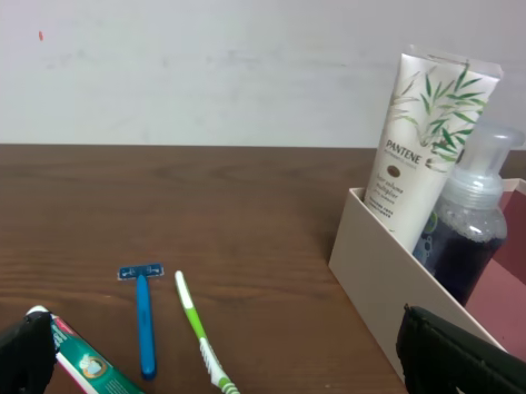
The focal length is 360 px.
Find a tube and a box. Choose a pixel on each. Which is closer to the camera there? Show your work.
Tube: at (445, 84), depth ≈ 23.5 cm
Box: at (519, 305), depth ≈ 33.2 cm
Depths: 23.5 < 33.2
Closer to the camera: tube
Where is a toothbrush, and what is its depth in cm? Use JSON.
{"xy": [220, 380], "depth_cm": 24.8}
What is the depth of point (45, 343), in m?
0.091
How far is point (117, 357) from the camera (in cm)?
27.0
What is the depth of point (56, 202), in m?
0.450
